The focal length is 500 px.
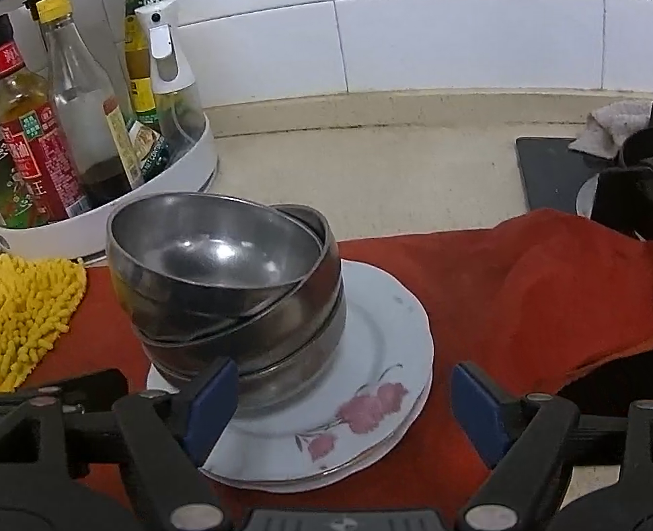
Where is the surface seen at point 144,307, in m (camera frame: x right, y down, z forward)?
(-0.080, 0.019, 0.210)

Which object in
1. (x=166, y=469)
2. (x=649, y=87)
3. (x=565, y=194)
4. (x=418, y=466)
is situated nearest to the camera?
(x=166, y=469)

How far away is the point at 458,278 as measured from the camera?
0.361 meters

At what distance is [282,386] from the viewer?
0.238m

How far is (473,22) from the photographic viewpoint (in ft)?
1.684

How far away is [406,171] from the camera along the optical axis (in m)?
0.513

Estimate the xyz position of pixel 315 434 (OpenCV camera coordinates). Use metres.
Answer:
(-0.006, 0.085, 0.242)

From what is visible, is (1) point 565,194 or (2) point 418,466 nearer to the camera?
(2) point 418,466

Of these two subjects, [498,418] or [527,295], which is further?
[527,295]

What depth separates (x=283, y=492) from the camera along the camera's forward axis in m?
0.239

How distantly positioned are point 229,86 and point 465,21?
322 millimetres

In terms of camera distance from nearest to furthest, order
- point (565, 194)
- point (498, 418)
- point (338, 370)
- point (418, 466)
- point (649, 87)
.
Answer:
1. point (498, 418)
2. point (418, 466)
3. point (338, 370)
4. point (565, 194)
5. point (649, 87)

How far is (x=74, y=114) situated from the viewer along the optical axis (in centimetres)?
40.9

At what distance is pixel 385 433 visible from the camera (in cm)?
23.4

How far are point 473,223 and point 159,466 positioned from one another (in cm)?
39.4

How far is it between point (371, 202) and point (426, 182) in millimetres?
63

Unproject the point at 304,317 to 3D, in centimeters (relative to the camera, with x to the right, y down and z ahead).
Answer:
(-1.0, 2.3, 22.3)

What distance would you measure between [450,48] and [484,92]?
2.67 inches

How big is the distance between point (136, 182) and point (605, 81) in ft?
1.800

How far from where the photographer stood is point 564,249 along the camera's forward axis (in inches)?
12.84

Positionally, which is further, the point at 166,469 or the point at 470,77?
the point at 470,77

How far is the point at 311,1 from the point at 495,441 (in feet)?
1.882

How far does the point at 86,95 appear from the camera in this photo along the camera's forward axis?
396 mm
